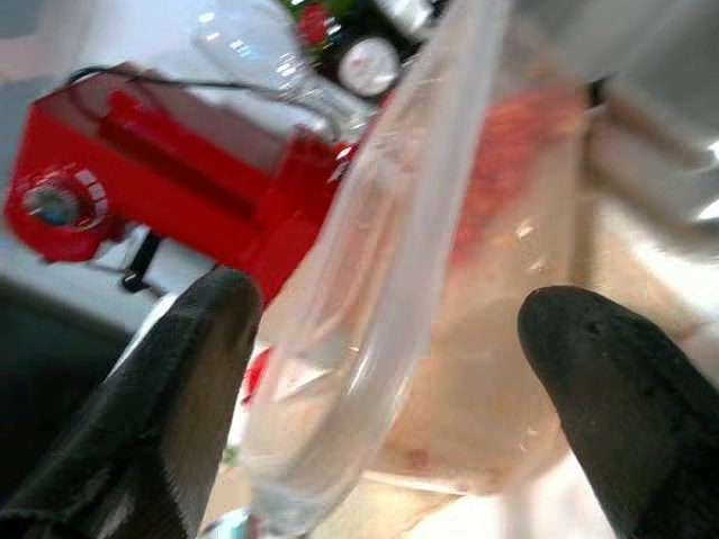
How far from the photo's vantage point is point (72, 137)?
0.411 meters

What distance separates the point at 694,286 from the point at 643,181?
47mm

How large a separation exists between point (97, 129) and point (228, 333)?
0.433 meters

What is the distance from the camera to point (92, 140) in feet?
1.357

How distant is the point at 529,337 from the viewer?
0.098m

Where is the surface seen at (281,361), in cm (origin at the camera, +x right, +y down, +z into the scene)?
(-3.5, 4.1, 20.4)

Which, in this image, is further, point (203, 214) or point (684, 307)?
point (203, 214)

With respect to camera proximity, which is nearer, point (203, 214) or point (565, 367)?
point (565, 367)

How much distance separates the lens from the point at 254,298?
0.100m

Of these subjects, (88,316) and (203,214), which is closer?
(203,214)

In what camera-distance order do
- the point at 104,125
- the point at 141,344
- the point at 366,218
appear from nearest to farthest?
the point at 141,344
the point at 366,218
the point at 104,125

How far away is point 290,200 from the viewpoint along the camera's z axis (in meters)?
0.451

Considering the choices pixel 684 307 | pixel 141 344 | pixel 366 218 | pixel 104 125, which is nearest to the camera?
pixel 141 344

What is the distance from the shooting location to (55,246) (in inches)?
18.27

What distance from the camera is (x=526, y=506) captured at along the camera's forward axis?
144mm

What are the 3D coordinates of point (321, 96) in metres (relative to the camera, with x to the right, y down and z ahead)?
(-0.041, -0.186, 0.482)

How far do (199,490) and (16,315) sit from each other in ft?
3.130

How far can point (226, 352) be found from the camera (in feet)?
0.266

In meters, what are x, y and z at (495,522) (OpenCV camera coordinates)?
(0.044, 0.082, 0.147)

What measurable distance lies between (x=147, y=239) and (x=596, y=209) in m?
0.498

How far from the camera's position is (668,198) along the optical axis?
158 mm

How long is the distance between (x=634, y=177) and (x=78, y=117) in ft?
1.503

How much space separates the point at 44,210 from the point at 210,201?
6.13 inches
